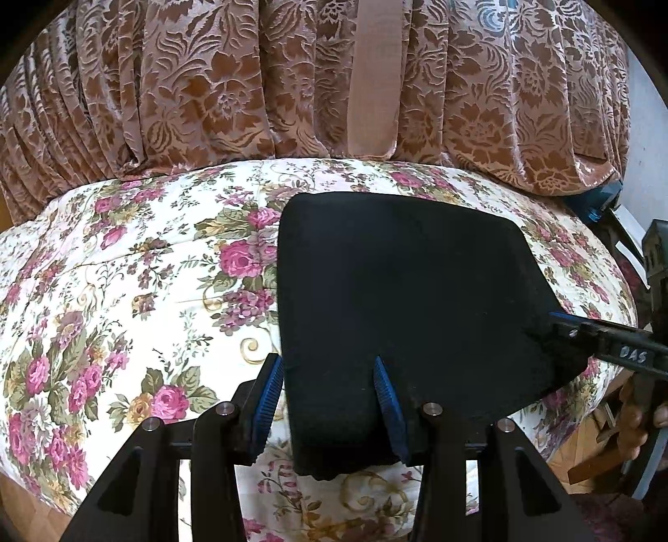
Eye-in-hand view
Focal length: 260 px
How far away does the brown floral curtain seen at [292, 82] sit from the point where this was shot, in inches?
around 14.3 in
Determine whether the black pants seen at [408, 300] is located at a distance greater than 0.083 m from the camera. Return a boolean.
true
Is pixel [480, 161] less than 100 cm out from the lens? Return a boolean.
true
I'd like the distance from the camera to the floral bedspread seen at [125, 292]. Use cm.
around 22.7 cm
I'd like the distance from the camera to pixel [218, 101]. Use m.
around 0.359 m
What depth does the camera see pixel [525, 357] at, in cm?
around 15.0 cm
